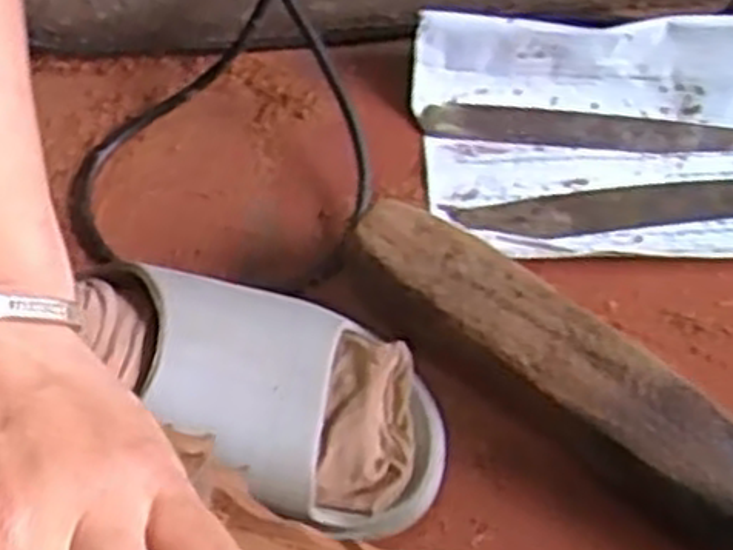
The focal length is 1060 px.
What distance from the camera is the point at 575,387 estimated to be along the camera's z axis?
438mm

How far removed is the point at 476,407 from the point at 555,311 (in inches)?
2.64

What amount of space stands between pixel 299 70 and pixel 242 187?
0.081m

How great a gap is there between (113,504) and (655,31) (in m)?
0.420

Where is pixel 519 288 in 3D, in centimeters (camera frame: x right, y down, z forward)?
(6.6, 0.6, 45.8)

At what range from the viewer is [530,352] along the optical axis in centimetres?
44.5

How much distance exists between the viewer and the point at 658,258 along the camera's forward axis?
52.1cm

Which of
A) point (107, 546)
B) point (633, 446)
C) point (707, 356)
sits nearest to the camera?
point (107, 546)

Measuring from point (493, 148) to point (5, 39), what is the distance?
0.336m

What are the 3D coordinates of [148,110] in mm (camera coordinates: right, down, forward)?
(-113, -86, 551)

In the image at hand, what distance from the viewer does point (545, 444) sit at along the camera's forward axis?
0.480 metres

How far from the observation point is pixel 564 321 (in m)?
0.452

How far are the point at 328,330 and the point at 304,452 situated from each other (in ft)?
0.208

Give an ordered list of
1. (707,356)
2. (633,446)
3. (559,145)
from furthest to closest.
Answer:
(559,145) → (707,356) → (633,446)

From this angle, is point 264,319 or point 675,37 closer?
point 264,319

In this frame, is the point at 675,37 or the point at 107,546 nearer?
the point at 107,546

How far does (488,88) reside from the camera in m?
0.559

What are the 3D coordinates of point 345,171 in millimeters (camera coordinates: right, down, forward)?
(-11, -52, 541)

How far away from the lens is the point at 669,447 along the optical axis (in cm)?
43.0

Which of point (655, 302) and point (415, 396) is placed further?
point (655, 302)

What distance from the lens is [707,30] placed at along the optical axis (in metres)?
0.545

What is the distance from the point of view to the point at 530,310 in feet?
1.487
